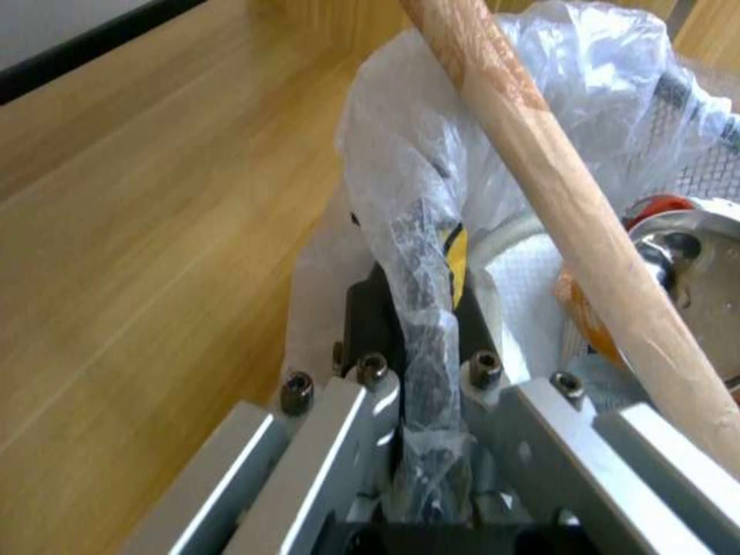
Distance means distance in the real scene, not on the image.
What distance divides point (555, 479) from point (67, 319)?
344 mm

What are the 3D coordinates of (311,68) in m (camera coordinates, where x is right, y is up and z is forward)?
(-0.074, 0.205, 0.499)

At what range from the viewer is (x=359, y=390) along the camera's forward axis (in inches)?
3.52

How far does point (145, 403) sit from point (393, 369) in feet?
0.785

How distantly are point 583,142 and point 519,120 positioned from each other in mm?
78

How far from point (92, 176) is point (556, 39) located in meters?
0.393

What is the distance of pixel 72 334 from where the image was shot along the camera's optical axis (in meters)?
0.283

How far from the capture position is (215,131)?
41.1cm

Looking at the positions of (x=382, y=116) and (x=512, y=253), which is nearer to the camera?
(x=382, y=116)

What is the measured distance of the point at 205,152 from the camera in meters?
0.393

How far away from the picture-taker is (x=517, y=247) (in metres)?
0.201

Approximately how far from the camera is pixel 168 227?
342 millimetres

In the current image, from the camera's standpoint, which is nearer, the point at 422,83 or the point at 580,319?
the point at 422,83

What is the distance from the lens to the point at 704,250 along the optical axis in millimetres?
176

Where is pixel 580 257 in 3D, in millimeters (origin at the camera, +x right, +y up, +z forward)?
(73, 4, 127)

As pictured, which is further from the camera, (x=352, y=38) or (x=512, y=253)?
(x=352, y=38)

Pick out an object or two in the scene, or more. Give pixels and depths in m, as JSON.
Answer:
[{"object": "plastic bag", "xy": [432, 230], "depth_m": 0.113}]

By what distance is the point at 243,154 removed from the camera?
40.2cm
